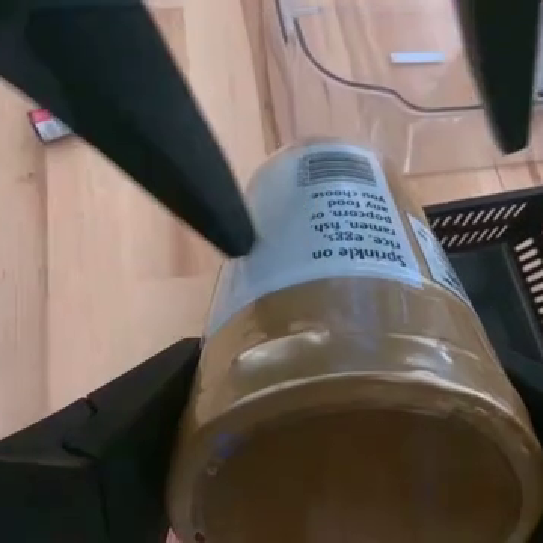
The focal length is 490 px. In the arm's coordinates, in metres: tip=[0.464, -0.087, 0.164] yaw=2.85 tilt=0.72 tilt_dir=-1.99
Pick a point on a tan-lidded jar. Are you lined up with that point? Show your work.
Tan-lidded jar: pixel (358, 439)
Going straight down, the gripper lands at: (347, 357)
Gap right in the picture ≈ -0.007 m (as if seen from straight overhead; perspective puts the point's pixel right of the landing spot)
Gap up in the picture ≈ -0.019 m
Picture right, in the arm's axes = (cos(yaw), sin(yaw)) = (cos(2.85), sin(2.85)) = (-0.958, 0.287)
Picture up, in the arm's axes = (-sin(yaw), cos(yaw)) = (-0.287, -0.958)
Move = gap right * picture right + gap up * picture up = -0.007 * (-0.958, 0.287) + (-0.019) * (-0.287, -0.958) = (0.012, 0.016) m
Goal = tip + move = (0.464, -0.087) + (0.012, 0.016) = (0.476, -0.071) m
Distance to move = sqrt(0.012^2 + 0.016^2) = 0.02000 m
Lined up (within 0.02 m)? 0.02000 >= 0.02, so no
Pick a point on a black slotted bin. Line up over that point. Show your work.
Black slotted bin: pixel (512, 236)
Going straight down, the gripper lands at: (347, 357)
Gap right in the picture ≈ 0.140 m
Gap up in the picture ≈ 0.108 m
Picture right, in the arm's axes = (cos(yaw), sin(yaw)) = (cos(2.85), sin(2.85)) = (-0.958, 0.287)
Picture up, in the arm's axes = (-sin(yaw), cos(yaw)) = (-0.287, -0.958)
Move = gap right * picture right + gap up * picture up = 0.140 * (-0.958, 0.287) + 0.108 * (-0.287, -0.958) = (-0.165, -0.063) m
Goal = tip + move = (0.464, -0.087) + (-0.165, -0.063) = (0.299, -0.150) m
Distance to move = sqrt((-0.165)^2 + (-0.063)^2) = 0.177 m
Already lined up (within 0.02 m)? 0.177 >= 0.02, so no
